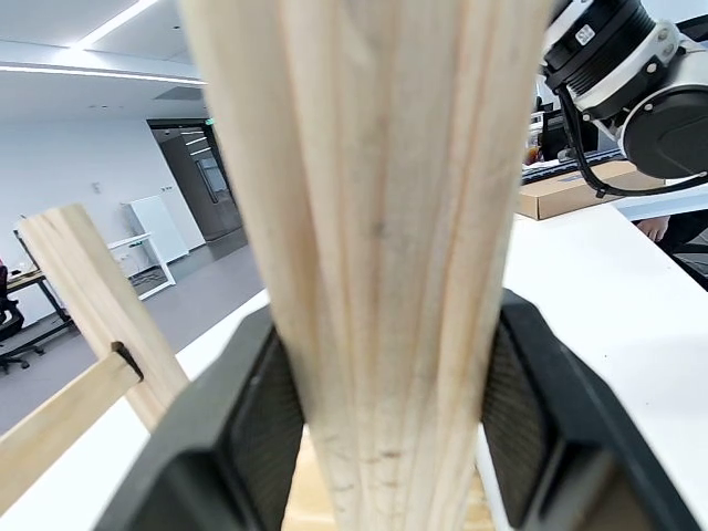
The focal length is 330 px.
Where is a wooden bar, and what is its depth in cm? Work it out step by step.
Position in the image: (131, 323)
Edge pixels: (80, 329), (136, 294)
Apparent span = √((136 - 80)² + (329 - 294)²) = 66 px
True span ≈ 4.5 cm
Distance = focal length · true span / apparent span = 330 · 4.5 / 66 = 22.5 cm
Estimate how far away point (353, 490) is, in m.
0.092
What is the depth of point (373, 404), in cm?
7.4
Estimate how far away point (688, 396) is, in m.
0.217
